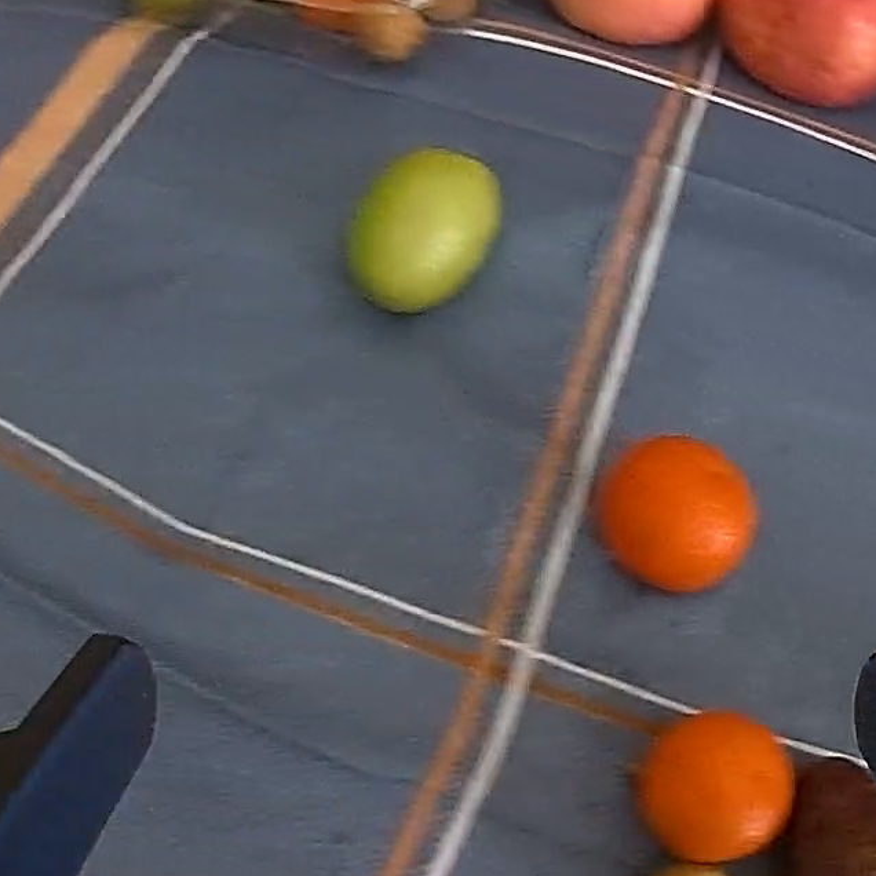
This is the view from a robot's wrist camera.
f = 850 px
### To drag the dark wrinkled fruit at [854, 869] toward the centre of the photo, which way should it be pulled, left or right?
Left.

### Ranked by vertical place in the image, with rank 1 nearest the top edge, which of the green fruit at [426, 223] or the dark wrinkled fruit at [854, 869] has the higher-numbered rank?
The dark wrinkled fruit.

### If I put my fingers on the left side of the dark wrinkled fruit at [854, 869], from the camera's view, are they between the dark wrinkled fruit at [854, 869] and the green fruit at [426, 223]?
Yes.

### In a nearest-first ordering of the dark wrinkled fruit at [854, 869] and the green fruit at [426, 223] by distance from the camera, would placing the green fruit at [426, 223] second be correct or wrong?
Correct.

